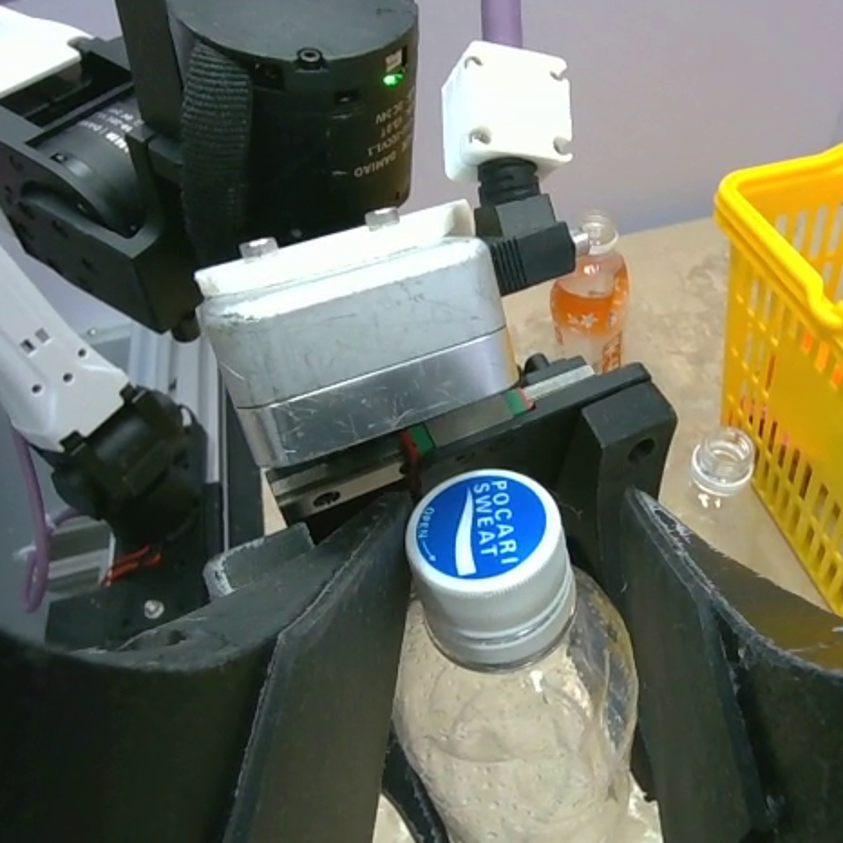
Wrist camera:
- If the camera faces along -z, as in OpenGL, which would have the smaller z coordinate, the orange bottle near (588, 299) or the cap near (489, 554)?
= the orange bottle
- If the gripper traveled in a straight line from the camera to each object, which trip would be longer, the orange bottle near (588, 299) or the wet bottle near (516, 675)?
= the orange bottle
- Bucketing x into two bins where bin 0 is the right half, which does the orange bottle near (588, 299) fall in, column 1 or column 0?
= column 0
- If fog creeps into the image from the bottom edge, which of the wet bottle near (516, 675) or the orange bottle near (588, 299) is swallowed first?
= the wet bottle
